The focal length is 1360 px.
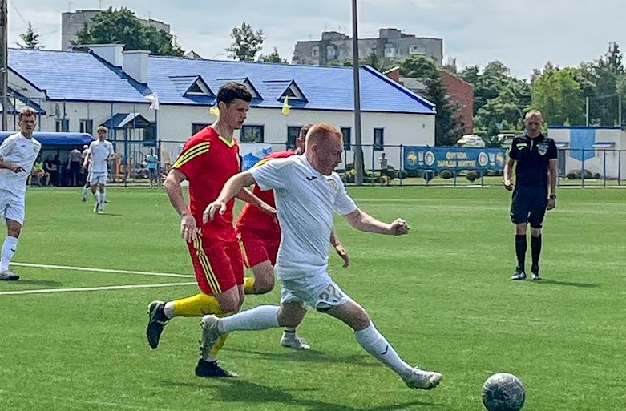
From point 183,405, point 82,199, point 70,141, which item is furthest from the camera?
point 70,141

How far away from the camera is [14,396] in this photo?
29.0 ft

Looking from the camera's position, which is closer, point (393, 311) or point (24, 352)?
point (24, 352)

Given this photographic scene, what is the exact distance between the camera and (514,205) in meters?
17.9

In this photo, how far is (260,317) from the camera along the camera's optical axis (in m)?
9.60

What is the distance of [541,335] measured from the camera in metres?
12.1

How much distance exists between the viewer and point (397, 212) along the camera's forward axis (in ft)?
120

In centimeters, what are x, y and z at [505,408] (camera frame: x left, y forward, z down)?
(-117, 821, 123)

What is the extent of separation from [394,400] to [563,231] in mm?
20473

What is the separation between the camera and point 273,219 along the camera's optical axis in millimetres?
11634

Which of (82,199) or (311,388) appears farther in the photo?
(82,199)

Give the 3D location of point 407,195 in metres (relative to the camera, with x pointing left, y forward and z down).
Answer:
(-3.65, 52.36, -0.40)

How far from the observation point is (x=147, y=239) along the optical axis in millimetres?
25212

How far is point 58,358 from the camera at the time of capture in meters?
10.5

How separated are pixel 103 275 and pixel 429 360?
26.4 feet

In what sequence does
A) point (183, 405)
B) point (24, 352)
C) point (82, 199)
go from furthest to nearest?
1. point (82, 199)
2. point (24, 352)
3. point (183, 405)

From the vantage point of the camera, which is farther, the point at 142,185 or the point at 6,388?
the point at 142,185

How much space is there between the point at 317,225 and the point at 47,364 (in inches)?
98.8

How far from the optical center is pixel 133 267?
1911cm

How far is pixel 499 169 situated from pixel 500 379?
68178 mm

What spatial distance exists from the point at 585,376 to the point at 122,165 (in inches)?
2420

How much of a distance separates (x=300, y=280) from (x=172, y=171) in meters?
1.59

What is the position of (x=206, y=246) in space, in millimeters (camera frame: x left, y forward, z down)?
(786, 10017, 301)
